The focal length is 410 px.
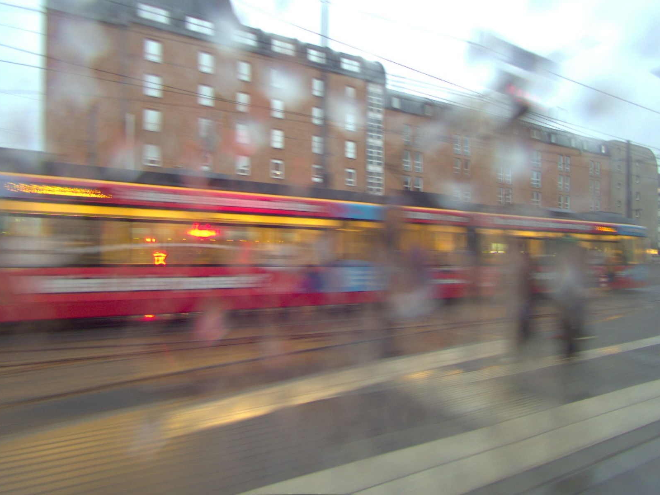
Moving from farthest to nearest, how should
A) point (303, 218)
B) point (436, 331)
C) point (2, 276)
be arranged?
point (436, 331) > point (303, 218) > point (2, 276)

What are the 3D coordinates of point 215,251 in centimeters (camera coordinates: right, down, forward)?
(-268, 10, 935)

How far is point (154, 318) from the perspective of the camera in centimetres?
854

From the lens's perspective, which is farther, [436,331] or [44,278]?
[436,331]

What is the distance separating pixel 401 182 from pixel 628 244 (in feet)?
98.6

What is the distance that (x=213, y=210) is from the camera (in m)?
9.31

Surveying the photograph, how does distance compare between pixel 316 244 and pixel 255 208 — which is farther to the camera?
pixel 316 244

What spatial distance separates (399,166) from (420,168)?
3.33 meters

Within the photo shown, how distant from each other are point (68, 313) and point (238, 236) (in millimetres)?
3836

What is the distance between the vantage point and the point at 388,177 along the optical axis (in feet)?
147

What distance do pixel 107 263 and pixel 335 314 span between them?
18.6ft

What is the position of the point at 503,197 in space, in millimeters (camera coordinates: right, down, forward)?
(1713, -478, 4146)

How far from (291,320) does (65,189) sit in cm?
558

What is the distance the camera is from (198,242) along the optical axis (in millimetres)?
8991

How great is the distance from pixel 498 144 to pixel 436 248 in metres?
8.96

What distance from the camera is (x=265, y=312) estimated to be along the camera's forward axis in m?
9.88

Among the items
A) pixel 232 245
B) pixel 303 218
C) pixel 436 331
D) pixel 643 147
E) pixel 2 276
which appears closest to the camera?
pixel 2 276

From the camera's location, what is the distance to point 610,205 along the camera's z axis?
66.3 meters

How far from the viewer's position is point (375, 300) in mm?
11503

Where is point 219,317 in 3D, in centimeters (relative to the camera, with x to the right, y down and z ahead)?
(-259, 157, 934)

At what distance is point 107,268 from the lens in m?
8.10

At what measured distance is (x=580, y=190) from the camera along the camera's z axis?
207 feet

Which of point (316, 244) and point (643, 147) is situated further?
point (643, 147)
